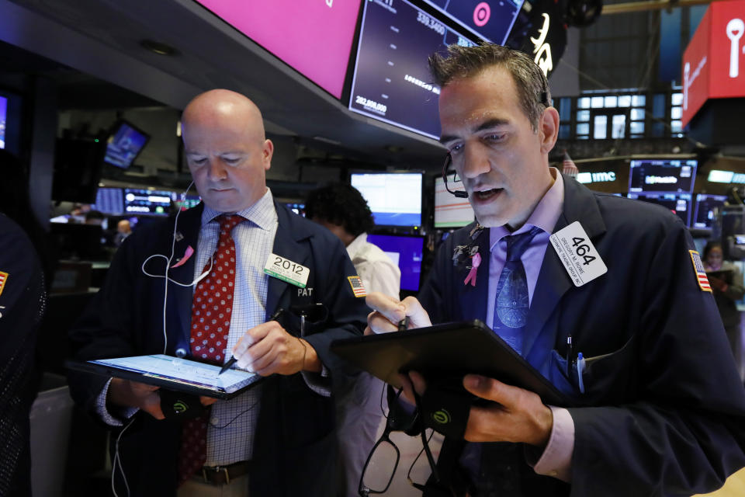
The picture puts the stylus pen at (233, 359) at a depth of one hundred five centimetres.
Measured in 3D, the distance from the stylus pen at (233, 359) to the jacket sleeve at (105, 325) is thirty centimetres.
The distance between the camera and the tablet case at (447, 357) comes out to eighty-one centimetres.
